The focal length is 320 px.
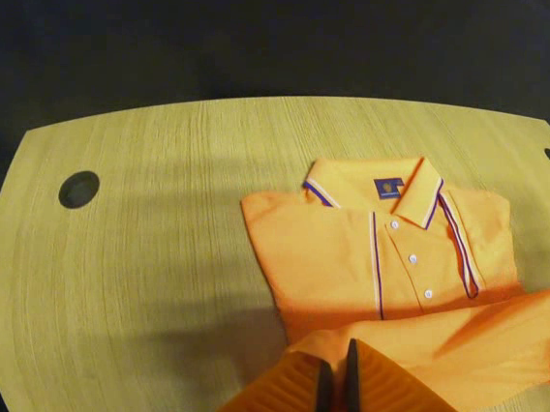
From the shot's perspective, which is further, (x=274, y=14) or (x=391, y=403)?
(x=274, y=14)

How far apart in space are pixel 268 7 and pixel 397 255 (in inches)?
13.98

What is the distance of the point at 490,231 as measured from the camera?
323mm

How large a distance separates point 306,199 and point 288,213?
0.030 meters

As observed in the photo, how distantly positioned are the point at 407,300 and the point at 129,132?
1.432 feet

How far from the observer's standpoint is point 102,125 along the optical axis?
414 mm

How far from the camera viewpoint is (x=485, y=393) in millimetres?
190

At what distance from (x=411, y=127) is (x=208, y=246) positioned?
383 millimetres

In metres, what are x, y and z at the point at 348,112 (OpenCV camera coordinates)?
(0.111, -0.171, 0.466)

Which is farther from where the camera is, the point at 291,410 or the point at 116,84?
the point at 116,84

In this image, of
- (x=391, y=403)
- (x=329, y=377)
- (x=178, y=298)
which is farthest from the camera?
(x=178, y=298)

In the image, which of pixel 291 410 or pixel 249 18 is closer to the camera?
pixel 291 410

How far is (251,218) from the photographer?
32.8cm

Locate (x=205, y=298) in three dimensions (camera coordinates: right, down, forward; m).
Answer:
(-0.069, 0.097, 0.277)

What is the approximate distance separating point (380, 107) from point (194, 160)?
12.68 inches

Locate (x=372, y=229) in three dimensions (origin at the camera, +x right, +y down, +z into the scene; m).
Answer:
(0.105, 0.029, 0.322)

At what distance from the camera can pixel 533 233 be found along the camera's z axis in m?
0.346

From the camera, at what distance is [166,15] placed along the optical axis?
10.89 inches

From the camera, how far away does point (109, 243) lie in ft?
1.001

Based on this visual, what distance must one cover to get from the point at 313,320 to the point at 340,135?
0.968ft

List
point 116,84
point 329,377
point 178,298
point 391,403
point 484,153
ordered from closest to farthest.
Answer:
point 391,403, point 329,377, point 178,298, point 116,84, point 484,153

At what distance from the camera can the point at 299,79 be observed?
423 millimetres

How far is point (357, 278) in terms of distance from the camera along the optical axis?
28.9cm
